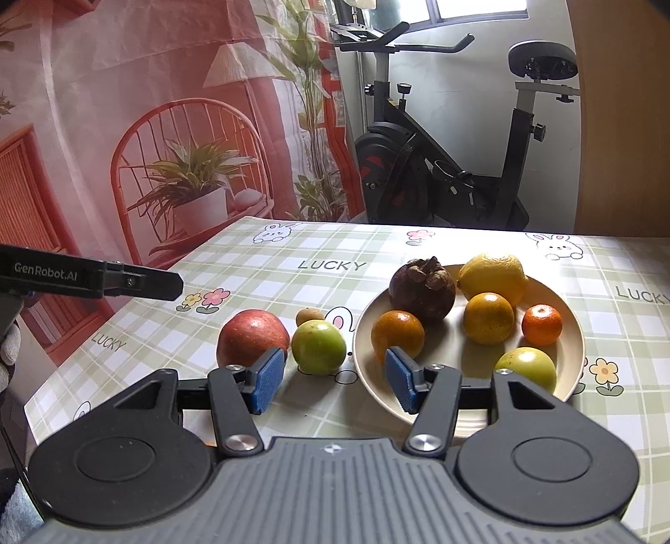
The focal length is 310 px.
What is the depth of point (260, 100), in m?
0.744
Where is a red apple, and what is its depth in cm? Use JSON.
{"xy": [252, 338], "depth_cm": 24.0}
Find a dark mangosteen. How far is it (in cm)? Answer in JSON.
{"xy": [422, 289], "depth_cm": 25.1}
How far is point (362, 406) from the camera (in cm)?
22.5
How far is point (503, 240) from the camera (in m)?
0.386
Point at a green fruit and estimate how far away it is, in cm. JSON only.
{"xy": [529, 366], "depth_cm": 16.5}
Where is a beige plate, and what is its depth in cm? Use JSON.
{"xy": [574, 335], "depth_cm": 19.6}
